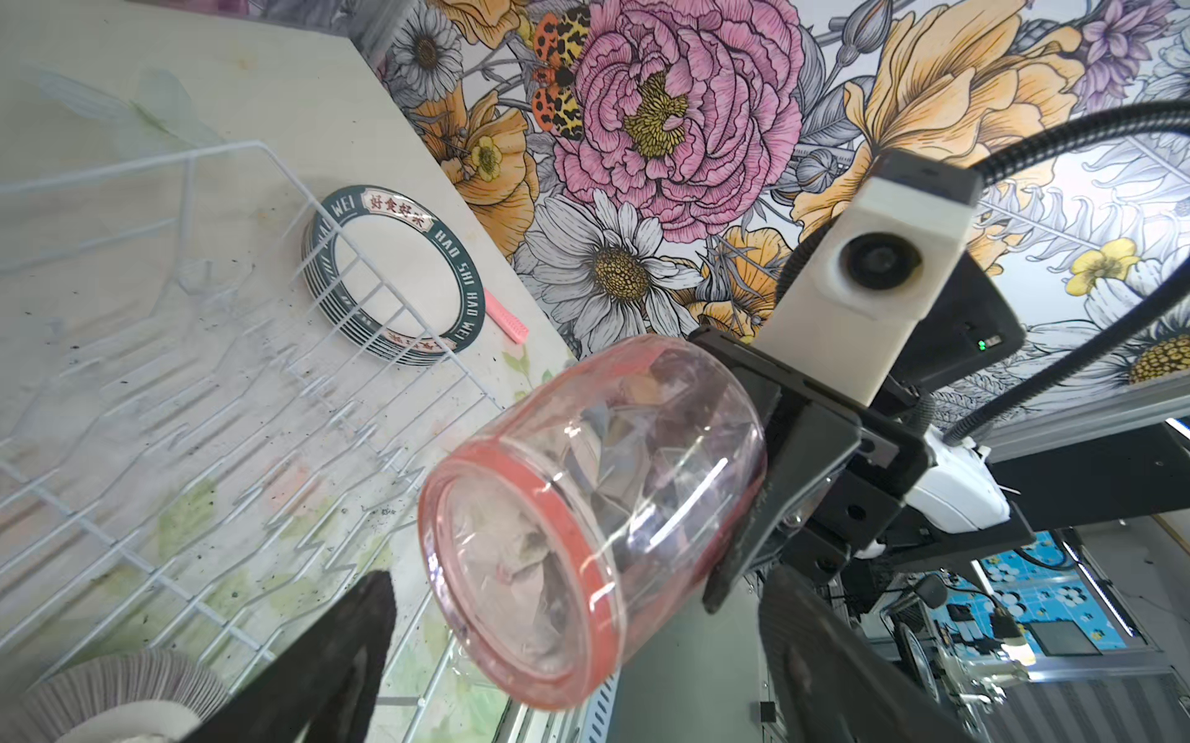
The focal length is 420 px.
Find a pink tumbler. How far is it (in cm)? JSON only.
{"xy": [572, 468], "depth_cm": 9.7}
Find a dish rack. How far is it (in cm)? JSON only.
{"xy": [220, 450], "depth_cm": 31.4}
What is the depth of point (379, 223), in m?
0.480
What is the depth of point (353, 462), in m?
0.382
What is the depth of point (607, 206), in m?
0.676
